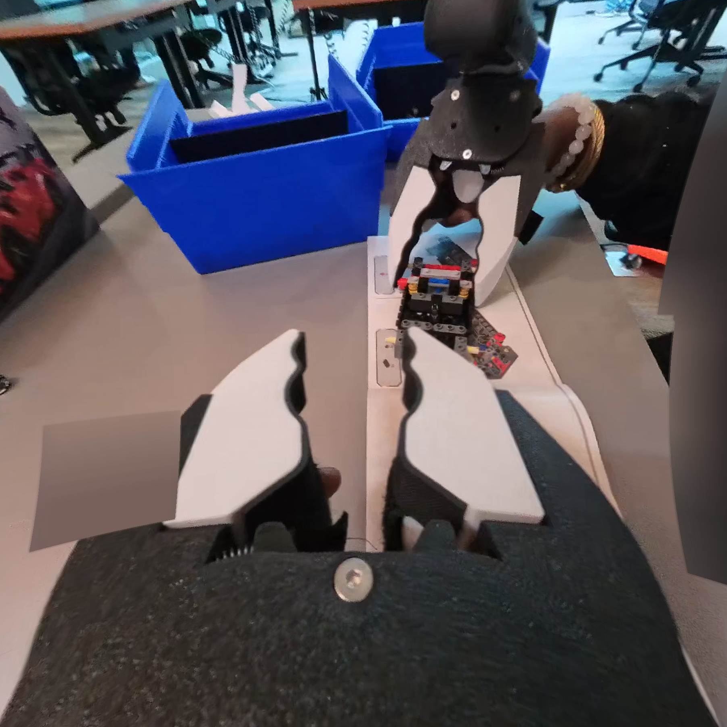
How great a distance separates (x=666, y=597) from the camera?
0.495 feet

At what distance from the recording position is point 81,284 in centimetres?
32.3

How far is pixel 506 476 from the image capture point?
0.233 ft

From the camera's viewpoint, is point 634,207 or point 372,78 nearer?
point 634,207

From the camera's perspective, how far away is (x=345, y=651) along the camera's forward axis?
44mm

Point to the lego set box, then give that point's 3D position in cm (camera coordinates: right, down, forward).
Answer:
(9, 217), at (-33.1, -13.7, 29.0)

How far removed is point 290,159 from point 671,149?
301 millimetres

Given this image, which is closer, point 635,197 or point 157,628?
point 157,628

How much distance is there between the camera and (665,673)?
46 millimetres

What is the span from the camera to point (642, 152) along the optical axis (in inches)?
10.36

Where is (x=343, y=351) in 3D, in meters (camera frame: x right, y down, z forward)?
(-0.016, -0.010, 0.248)

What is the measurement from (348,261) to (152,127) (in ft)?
0.77

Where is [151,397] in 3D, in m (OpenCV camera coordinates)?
(-0.155, 0.024, 0.233)

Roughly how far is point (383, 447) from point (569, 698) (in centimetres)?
15.9

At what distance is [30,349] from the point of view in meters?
0.27

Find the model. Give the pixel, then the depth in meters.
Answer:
(435, 301), 0.255 meters

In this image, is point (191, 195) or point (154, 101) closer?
point (191, 195)

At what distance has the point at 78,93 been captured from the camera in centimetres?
186.9

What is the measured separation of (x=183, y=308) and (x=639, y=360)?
1.179ft
